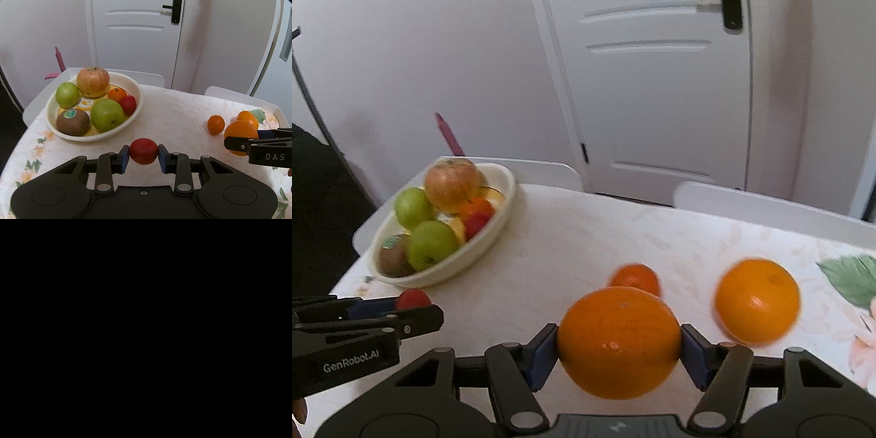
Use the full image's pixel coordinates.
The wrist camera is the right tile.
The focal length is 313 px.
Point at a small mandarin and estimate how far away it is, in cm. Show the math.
Pixel: (635, 278)
Endpoints: (614, 272), (659, 283)
Size in pixels = sqrt((659 - 614)^2 + (283 - 272)^2) = 46 px
Physical size ≈ 3.3 cm
Depth = focal length * physical size / size in pixels = 313 * 3.3 / 46 = 22.5 cm
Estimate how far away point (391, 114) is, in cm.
64.8
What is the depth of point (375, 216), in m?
0.343
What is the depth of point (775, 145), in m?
0.985
